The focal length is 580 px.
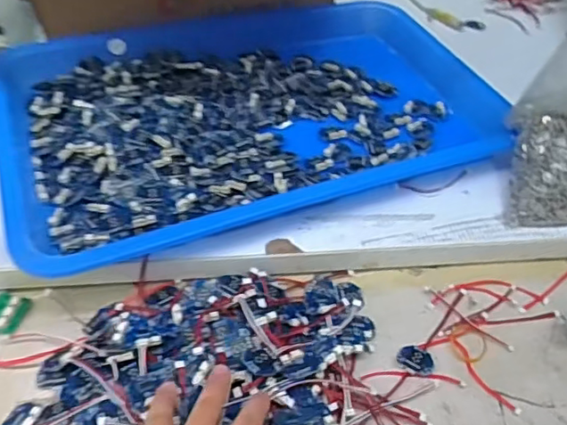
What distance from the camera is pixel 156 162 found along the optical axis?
558 millimetres

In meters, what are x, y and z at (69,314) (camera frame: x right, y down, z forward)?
(-0.176, 0.086, 0.493)

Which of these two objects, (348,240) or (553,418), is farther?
(348,240)

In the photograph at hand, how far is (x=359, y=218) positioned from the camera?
0.532 m

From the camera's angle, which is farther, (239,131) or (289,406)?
(239,131)

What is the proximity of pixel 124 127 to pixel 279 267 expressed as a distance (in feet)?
0.754

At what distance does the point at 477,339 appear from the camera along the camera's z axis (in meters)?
0.455

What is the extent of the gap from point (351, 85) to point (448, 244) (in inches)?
9.96

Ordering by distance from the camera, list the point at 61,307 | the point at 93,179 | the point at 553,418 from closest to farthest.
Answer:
the point at 553,418
the point at 61,307
the point at 93,179

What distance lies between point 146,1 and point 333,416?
0.517 metres

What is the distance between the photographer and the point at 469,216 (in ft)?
1.725

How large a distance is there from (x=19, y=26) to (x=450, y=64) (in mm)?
564

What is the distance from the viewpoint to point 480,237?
0.511 metres

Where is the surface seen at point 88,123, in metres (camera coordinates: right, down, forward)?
(-0.191, -0.086, 0.607)

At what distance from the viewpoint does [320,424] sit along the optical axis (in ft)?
1.311

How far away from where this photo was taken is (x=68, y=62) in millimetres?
679

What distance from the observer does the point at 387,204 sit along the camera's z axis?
54.2cm

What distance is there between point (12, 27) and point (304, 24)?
0.385m

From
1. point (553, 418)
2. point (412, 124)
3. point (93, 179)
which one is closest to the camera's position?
point (553, 418)

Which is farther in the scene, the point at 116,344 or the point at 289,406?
the point at 116,344

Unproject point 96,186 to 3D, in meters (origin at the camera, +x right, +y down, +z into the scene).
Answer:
(-0.166, -0.022, 0.545)

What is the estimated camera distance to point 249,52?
74.0cm

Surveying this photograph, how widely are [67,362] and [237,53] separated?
43.7cm
